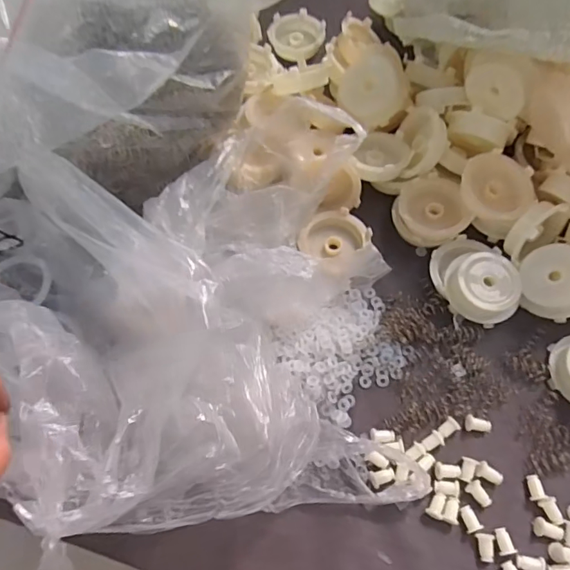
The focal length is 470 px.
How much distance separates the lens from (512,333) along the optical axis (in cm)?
36.5

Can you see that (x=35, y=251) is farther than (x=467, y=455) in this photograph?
Yes

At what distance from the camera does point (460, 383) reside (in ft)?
1.15

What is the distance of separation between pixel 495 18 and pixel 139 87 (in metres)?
0.25

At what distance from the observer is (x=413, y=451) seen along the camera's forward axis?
327 millimetres

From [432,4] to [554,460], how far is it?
34.3cm

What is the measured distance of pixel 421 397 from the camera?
346 mm

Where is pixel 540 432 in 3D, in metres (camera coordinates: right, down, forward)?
(0.181, 0.104, 0.335)

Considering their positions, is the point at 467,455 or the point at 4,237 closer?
the point at 467,455

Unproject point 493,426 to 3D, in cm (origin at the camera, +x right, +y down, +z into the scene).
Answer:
(15.0, 10.2, 34.0)

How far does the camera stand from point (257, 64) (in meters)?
0.47

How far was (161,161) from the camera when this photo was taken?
13.31 inches

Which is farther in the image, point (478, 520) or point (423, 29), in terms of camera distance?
point (423, 29)

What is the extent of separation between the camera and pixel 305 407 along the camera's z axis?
283 mm

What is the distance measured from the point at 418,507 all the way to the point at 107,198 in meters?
0.29

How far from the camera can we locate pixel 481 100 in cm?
37.9

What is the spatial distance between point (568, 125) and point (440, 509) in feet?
0.89

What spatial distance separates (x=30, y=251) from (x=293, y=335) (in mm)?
222

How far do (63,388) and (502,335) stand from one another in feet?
1.01

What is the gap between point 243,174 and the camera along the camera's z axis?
37.8 cm

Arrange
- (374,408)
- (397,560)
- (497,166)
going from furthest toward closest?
(497,166)
(374,408)
(397,560)

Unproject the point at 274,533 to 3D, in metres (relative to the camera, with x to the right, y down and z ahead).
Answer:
(-0.007, 0.165, 0.309)

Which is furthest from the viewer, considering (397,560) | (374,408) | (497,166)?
(497,166)
